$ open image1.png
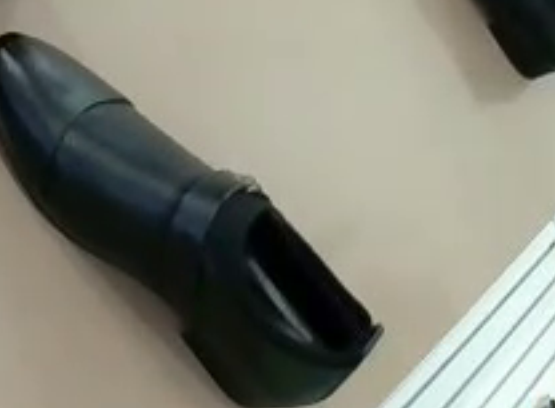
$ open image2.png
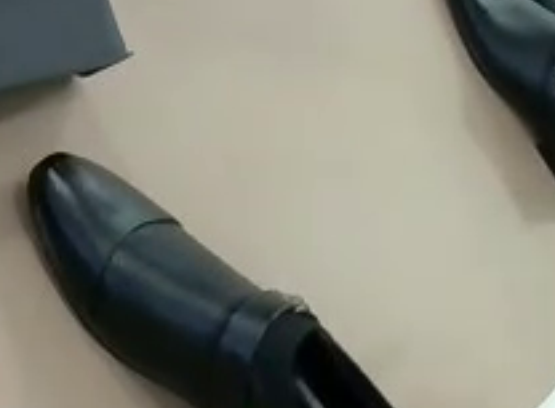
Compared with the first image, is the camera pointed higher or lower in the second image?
higher

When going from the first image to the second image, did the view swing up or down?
up

